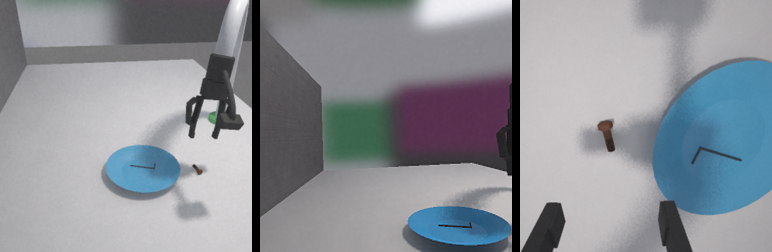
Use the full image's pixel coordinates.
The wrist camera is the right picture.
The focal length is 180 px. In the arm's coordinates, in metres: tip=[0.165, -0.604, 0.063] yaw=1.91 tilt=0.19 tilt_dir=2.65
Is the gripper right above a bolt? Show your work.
Bolt: pixel (607, 133)
Spot straight below the gripper: (604, 138)
Offset right in the picture ≈ 0.003 m
Offset up in the picture ≈ 0.012 m
Picture right, in the arm's axes = (cos(yaw), sin(yaw)) = (cos(1.91), sin(1.91)) = (-0.333, 0.943)
Picture up, in the arm's axes = (-sin(yaw), cos(yaw)) = (-0.943, -0.333)
Move = offset right * picture right + offset up * picture up = 0.003 * (-0.333, 0.943) + 0.012 * (-0.943, -0.333) = (-0.012, -0.001) m
Goal = tip + move = (0.165, -0.604) + (-0.012, -0.001) = (0.153, -0.605) m
Distance to move = sqrt((-0.012)^2 + (-0.001)^2) = 0.012 m
Lined up (within 0.02 m)? 0.012 < 0.02, so yes
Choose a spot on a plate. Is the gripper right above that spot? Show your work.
Plate: pixel (735, 125)
Spot straight below the gripper: (604, 138)
Offset right in the picture ≈ 0.174 m
Offset up in the picture ≈ 0.007 m
Picture right, in the arm's axes = (cos(yaw), sin(yaw)) = (cos(1.91), sin(1.91)) = (-0.333, 0.943)
Picture up, in the arm's axes = (-sin(yaw), cos(yaw)) = (-0.943, -0.333)
Move = offset right * picture right + offset up * picture up = 0.174 * (-0.333, 0.943) + 0.007 * (-0.943, -0.333) = (-0.065, 0.162) m
Goal = tip + move = (0.165, -0.604) + (-0.065, 0.162) = (0.100, -0.442) m
Distance to move = sqrt((-0.065)^2 + 0.162^2) = 0.175 m
Lined up (within 0.02 m)? 0.175 >= 0.02, so no
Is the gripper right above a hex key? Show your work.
Hex key: pixel (712, 152)
Spot straight below the gripper: (604, 138)
Offset right in the picture ≈ 0.146 m
Offset up in the picture ≈ -0.028 m
Picture right, in the arm's axes = (cos(yaw), sin(yaw)) = (cos(1.91), sin(1.91)) = (-0.333, 0.943)
Picture up, in the arm's axes = (-sin(yaw), cos(yaw)) = (-0.943, -0.333)
Move = offset right * picture right + offset up * picture up = 0.146 * (-0.333, 0.943) + (-0.028) * (-0.943, -0.333) = (-0.022, 0.147) m
Goal = tip + move = (0.165, -0.604) + (-0.022, 0.147) = (0.143, -0.457) m
Distance to move = sqrt((-0.022)^2 + 0.147^2) = 0.149 m
Lined up (within 0.02 m)? 0.149 >= 0.02, so no
